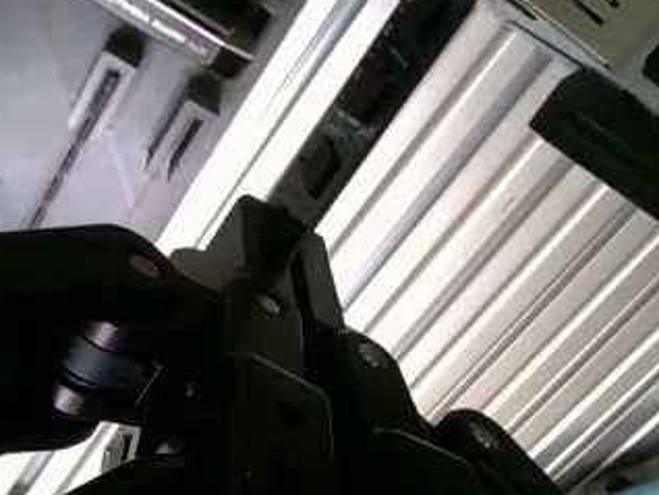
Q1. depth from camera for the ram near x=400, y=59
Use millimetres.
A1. 141 mm

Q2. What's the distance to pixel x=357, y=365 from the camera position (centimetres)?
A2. 11.9 cm

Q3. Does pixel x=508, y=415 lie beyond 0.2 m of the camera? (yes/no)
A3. yes

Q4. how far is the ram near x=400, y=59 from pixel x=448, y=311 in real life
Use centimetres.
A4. 26.9 cm

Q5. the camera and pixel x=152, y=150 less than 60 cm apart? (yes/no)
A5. yes

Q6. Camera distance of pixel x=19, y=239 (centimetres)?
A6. 9.7 cm

